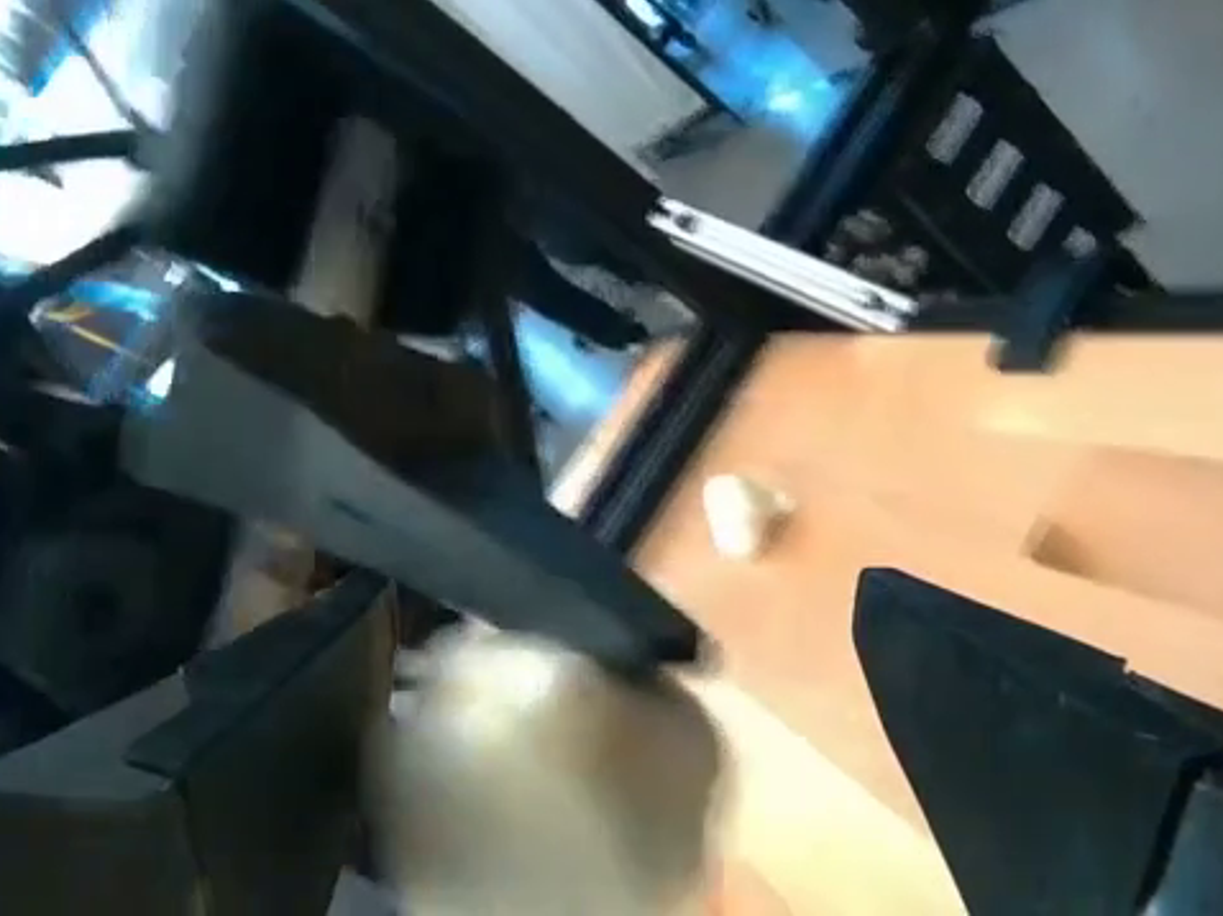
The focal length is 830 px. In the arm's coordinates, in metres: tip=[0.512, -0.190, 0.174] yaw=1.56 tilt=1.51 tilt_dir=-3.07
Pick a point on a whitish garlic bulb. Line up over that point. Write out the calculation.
Whitish garlic bulb: at (546, 766)
Where the gripper would land: (643, 607)
Gap right in the image ≈ -0.002 m
Gap up in the image ≈ -0.034 m
Image right, in the arm's axes = (cos(yaw), sin(yaw)) = (cos(1.56), sin(1.56)) = (0.011, 1.000)
Image up, in the arm's axes = (-sin(yaw), cos(yaw)) = (-1.000, 0.011)
Move = gap right × image right + gap up × image up = -0.002 × (0.011, 1.000) + (-0.034) × (-1.000, 0.011) = (0.034, -0.002) m
Goal = tip + move = (0.512, -0.190) + (0.034, -0.002) = (0.546, -0.192) m
Distance to move = √(0.034² + (-0.002)²) = 0.034 m
Lined up already (within 0.02 m)? 0.034 ≥ 0.02, so no
